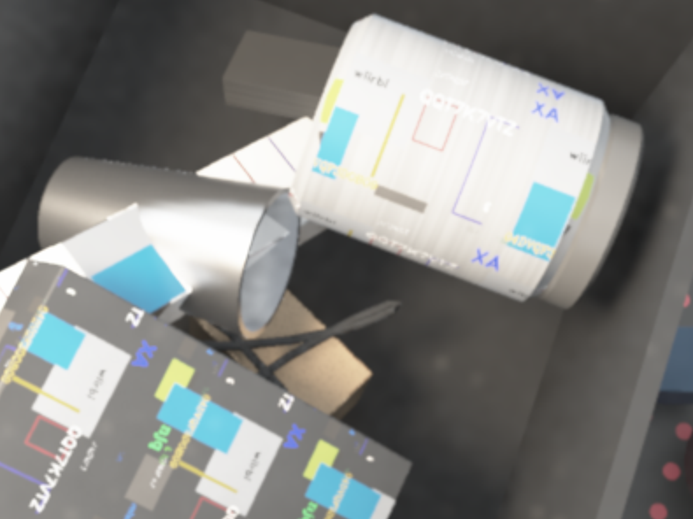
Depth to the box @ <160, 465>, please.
50.9 cm

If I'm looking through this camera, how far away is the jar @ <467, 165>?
53.9 cm

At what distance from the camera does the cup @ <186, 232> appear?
57.0 cm

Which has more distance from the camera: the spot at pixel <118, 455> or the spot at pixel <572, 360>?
The spot at pixel <572, 360>

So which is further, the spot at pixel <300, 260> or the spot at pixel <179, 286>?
The spot at pixel <300, 260>

